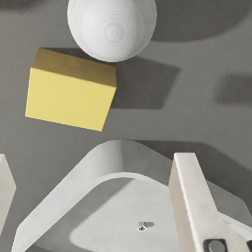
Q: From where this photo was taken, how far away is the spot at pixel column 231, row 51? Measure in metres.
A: 0.173 m
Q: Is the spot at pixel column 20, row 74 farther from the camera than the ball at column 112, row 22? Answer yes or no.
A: yes
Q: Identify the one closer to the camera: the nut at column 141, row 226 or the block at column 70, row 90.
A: the block
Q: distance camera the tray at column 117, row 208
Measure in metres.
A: 0.268 m
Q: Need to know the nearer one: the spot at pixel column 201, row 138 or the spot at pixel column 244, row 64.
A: the spot at pixel column 244, row 64
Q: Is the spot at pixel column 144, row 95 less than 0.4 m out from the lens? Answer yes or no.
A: yes
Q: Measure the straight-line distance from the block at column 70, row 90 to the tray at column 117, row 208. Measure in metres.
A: 0.153 m
